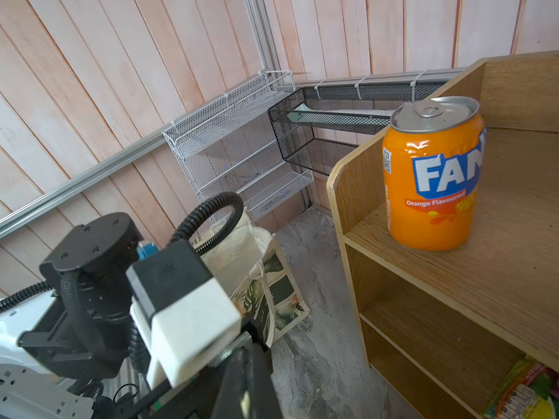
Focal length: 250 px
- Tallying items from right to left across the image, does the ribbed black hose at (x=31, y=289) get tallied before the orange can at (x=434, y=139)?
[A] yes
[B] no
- B
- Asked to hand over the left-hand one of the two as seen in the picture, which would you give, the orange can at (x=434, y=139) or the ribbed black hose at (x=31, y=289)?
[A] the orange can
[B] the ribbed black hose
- B
